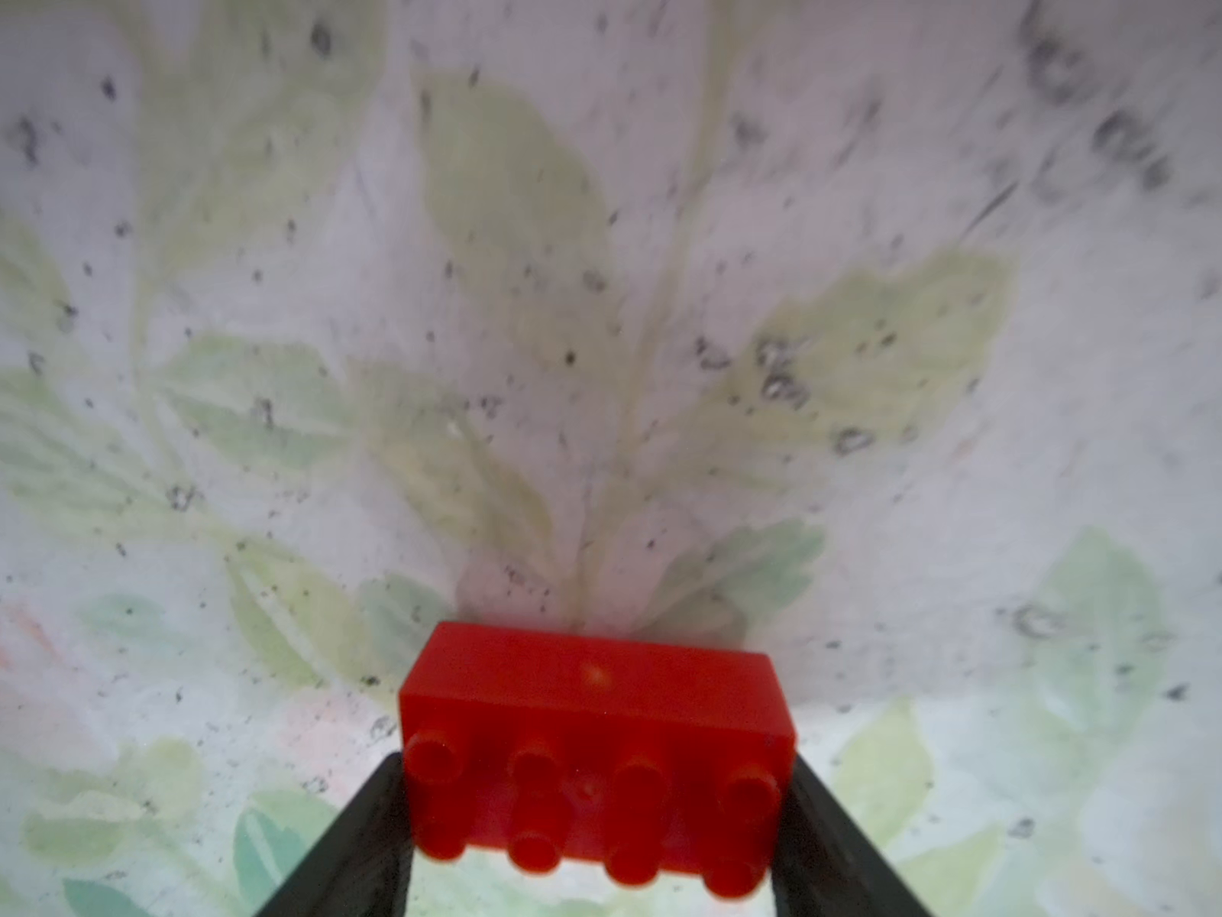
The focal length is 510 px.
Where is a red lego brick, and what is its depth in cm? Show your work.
Pixel: (612, 753)
Edge pixels: (403, 740), (789, 781)
Span in the image = sqrt((789 - 403)^2 + (781 - 740)^2) = 388 px
True span: about 6.1 cm
Distance = focal length * true span / span in the image = 510 * 6.1 / 388 = 8.0 cm
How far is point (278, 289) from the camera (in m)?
0.088
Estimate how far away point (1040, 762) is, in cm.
10.9
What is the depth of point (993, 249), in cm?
7.9
